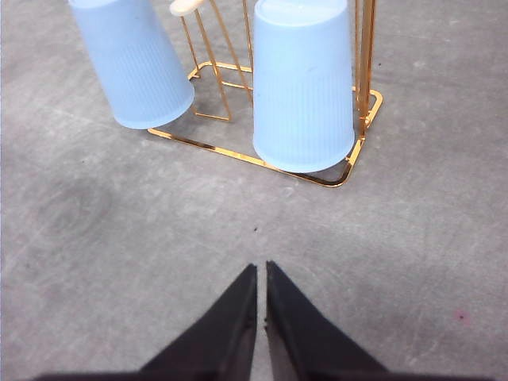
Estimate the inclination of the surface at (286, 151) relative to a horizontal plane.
77 deg.
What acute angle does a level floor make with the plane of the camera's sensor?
38 deg.
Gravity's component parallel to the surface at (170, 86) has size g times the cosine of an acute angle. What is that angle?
8 deg.
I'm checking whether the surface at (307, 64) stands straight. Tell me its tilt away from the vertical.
9 deg.
